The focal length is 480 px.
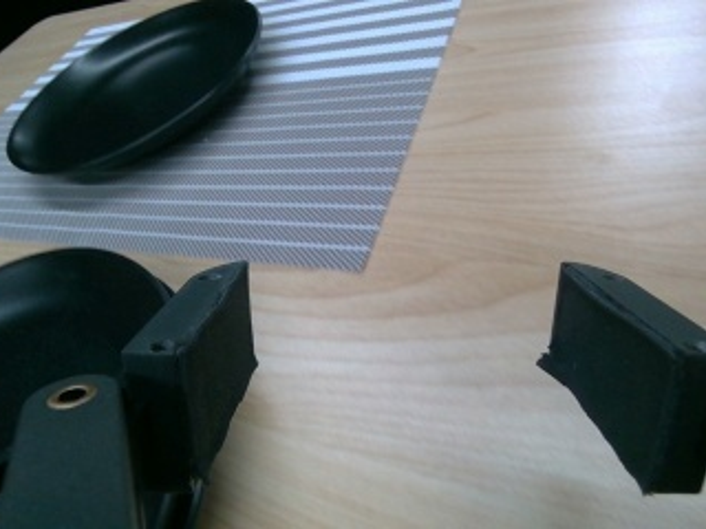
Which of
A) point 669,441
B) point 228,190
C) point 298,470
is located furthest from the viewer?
point 228,190

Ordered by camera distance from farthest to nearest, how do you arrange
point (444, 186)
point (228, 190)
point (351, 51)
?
point (351, 51) → point (228, 190) → point (444, 186)

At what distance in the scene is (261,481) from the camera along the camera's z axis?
6.78 inches

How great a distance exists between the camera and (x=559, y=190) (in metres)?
0.204

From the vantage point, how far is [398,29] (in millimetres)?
331

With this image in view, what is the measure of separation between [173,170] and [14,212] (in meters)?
0.137

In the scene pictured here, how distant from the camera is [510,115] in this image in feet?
0.792

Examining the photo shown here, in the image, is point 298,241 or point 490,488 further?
point 298,241

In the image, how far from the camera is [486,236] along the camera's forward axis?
203 millimetres

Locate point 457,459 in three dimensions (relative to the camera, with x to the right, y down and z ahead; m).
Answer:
(0.034, 0.063, 0.154)

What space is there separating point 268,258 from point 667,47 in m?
0.226

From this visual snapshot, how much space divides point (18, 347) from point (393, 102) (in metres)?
0.238

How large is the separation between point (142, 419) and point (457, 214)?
0.561 ft

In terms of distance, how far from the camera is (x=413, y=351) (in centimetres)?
18.2

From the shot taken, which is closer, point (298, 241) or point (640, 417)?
point (640, 417)

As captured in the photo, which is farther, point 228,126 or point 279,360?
point 228,126

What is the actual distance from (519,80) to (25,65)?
572 mm

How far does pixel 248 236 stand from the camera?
25.2 centimetres

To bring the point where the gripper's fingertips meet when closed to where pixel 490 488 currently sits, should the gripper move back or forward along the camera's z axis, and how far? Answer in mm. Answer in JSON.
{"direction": "forward", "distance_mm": 34}

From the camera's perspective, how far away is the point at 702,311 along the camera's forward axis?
0.156m

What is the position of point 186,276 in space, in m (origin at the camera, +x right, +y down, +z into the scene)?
(-0.086, 0.006, 0.250)

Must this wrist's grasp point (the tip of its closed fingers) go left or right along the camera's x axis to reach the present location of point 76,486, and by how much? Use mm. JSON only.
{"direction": "left", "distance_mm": 41}

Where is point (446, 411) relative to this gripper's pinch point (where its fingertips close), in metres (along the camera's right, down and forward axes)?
(0.021, 0.044, 0.053)

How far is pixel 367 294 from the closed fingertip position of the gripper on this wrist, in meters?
0.093

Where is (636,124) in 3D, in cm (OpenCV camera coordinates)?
(12.8, -6.3, 21.2)

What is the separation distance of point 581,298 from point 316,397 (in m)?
0.121

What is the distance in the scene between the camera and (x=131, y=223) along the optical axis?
295 millimetres
